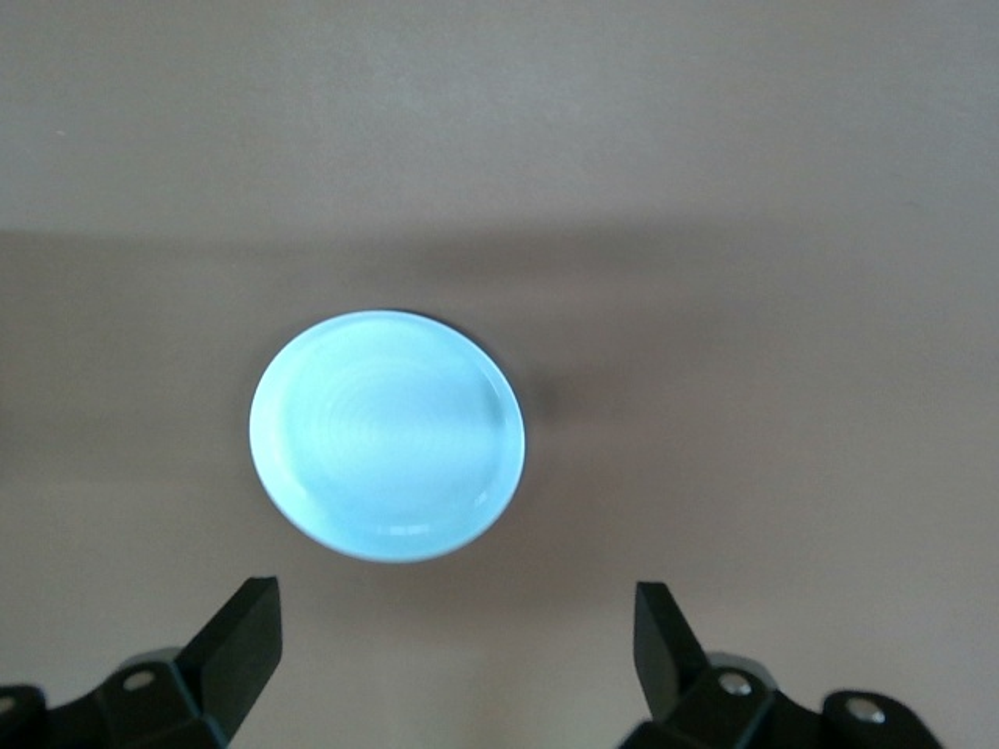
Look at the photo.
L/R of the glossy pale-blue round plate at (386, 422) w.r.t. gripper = left
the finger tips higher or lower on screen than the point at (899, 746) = higher
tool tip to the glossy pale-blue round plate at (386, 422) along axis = 25.6 centimeters
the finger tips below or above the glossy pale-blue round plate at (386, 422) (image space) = below
